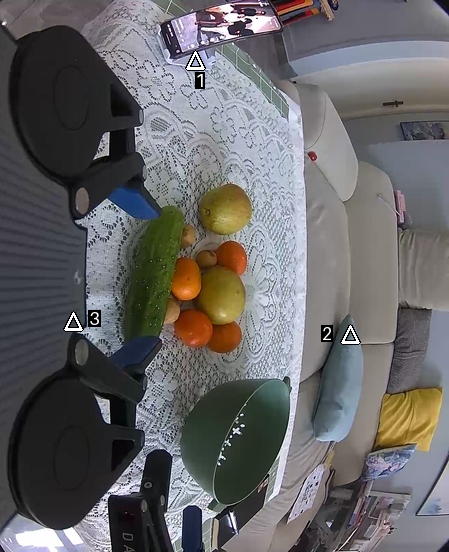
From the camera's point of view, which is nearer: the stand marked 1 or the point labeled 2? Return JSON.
{"answer": "stand marked 1"}
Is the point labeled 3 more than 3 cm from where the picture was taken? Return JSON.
{"answer": true}
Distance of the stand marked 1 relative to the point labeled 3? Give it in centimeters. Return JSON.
{"answer_cm": 42.0}
